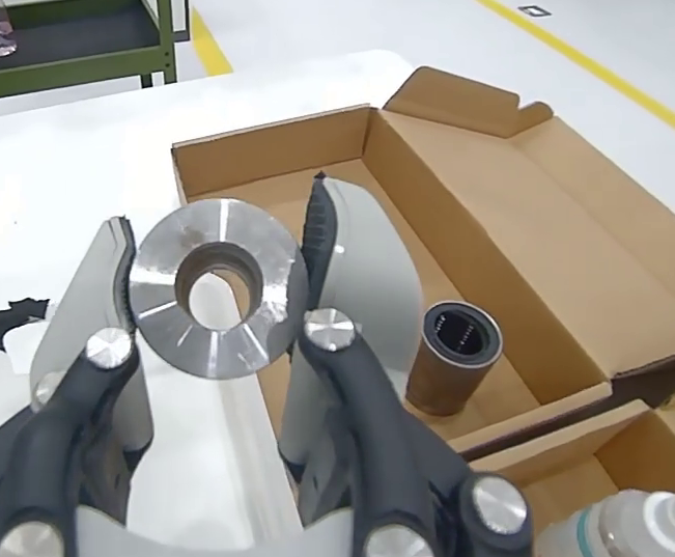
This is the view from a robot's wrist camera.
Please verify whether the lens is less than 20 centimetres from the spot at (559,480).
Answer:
no
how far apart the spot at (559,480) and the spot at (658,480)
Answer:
Close to 57 millimetres.
